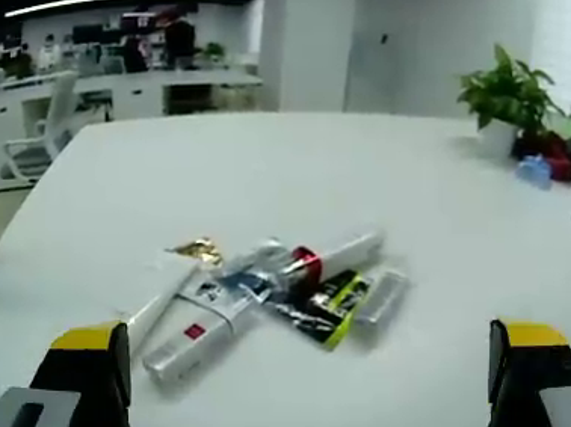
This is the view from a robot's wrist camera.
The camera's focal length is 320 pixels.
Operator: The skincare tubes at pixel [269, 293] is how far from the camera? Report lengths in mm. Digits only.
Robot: 331
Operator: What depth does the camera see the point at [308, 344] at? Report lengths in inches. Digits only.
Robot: 10.9
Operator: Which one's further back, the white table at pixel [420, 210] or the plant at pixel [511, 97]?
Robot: plant
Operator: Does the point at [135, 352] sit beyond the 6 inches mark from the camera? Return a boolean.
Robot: True
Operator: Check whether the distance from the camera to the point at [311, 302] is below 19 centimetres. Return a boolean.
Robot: False
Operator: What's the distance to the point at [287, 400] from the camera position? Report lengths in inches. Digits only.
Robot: 8.8
